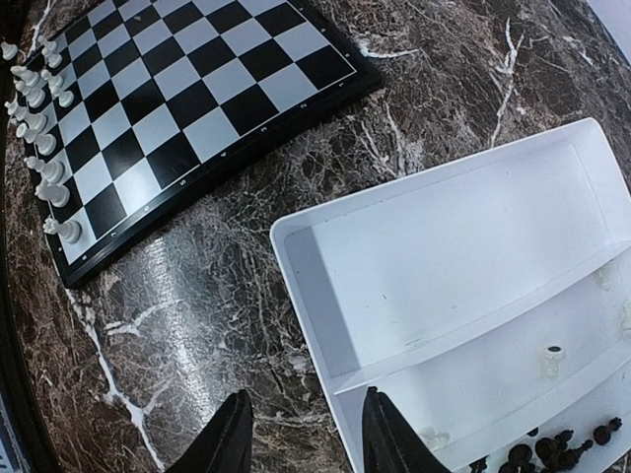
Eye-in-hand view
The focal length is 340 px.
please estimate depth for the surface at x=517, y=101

~22.9 cm

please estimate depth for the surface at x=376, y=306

~20.9 cm

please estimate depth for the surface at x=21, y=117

~21.7 cm

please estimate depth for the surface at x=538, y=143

~20.9 cm

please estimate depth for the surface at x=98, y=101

~23.1 cm

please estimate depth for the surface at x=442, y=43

~24.0 cm

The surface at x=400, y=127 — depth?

~23.0 cm

